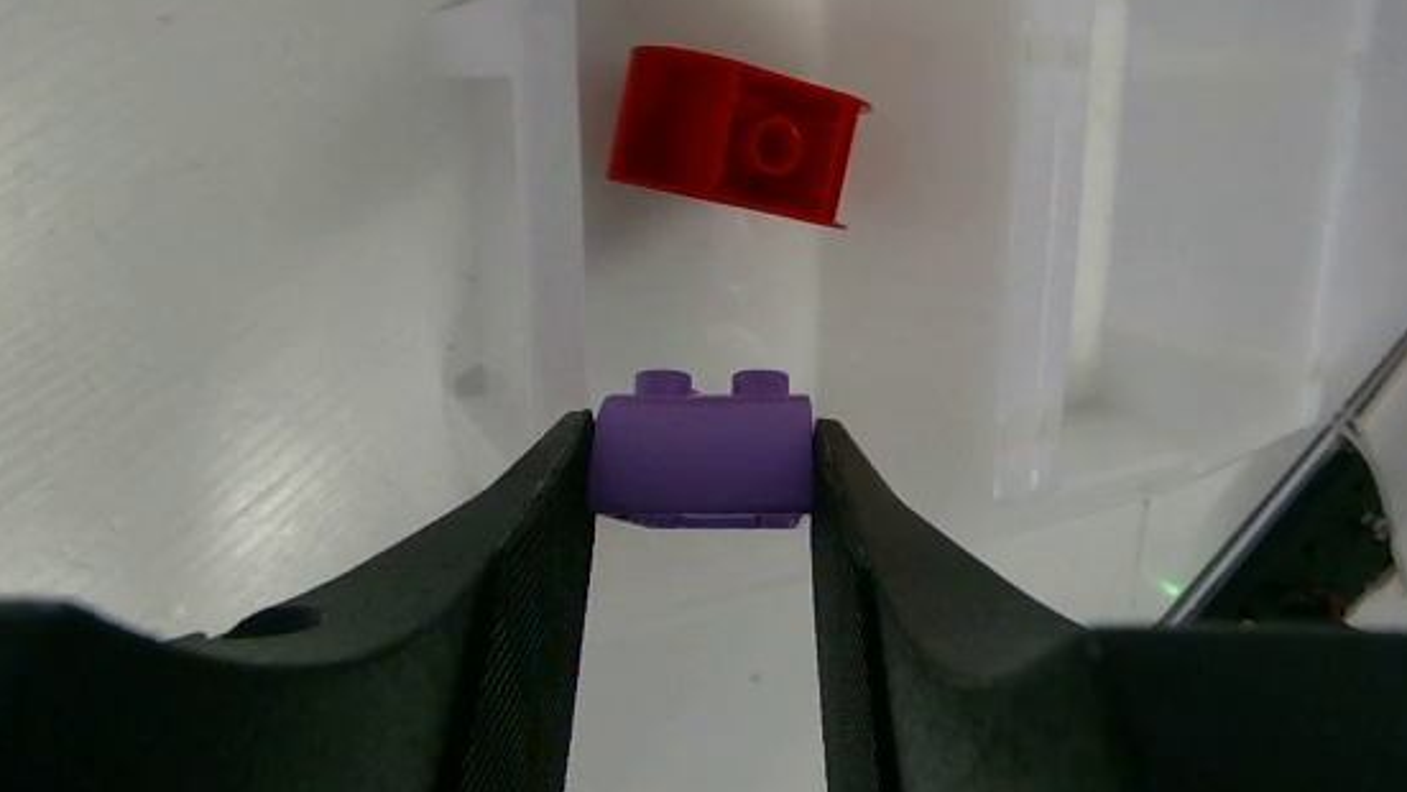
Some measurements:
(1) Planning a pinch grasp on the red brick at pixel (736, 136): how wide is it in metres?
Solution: 0.032 m
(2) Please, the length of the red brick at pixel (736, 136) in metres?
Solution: 0.056 m
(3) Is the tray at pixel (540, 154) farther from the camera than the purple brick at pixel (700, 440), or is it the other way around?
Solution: the tray
